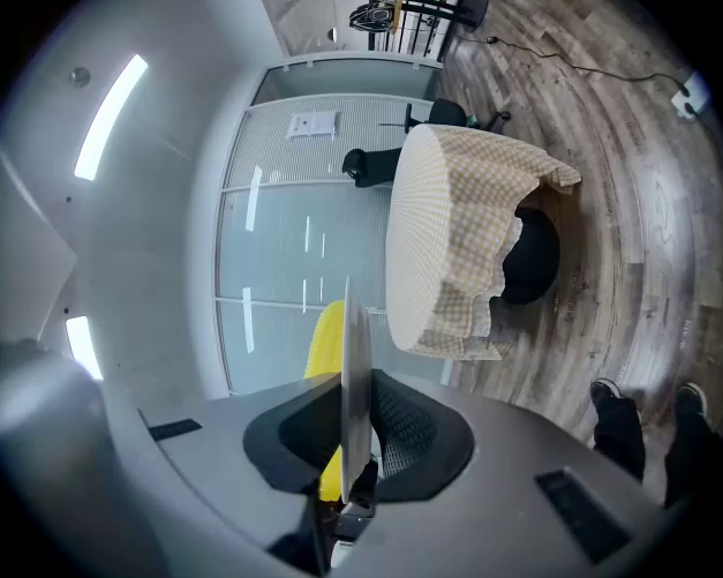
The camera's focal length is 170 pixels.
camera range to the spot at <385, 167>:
1.09 m
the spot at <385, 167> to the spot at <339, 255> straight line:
0.75 m
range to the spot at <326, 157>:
1.30 m
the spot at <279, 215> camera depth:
1.36 m
